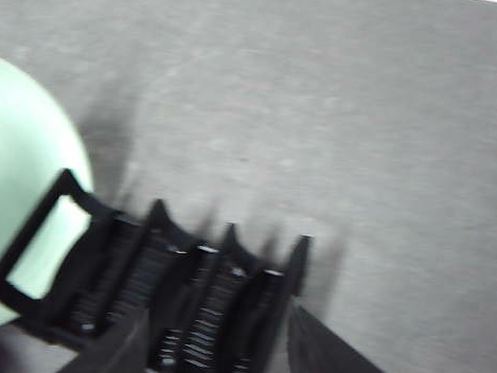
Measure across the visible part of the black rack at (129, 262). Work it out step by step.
Physical size ≈ 18.5 cm
Edges: (10, 244), (275, 333)
Apparent size = √((275 - 10)² + (333 - 244)²) = 280 px
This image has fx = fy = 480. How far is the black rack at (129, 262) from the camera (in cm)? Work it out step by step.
Distance from the camera = focal length × physical size / apparent size = 480 × 18.5 / 280 = 31.7 cm
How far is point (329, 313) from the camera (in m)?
0.36
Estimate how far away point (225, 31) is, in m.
0.53
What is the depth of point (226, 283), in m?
0.36
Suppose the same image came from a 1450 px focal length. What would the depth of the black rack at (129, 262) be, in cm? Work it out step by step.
Distance from the camera = focal length × physical size / apparent size = 1450 × 18.5 / 280 = 95.8 cm
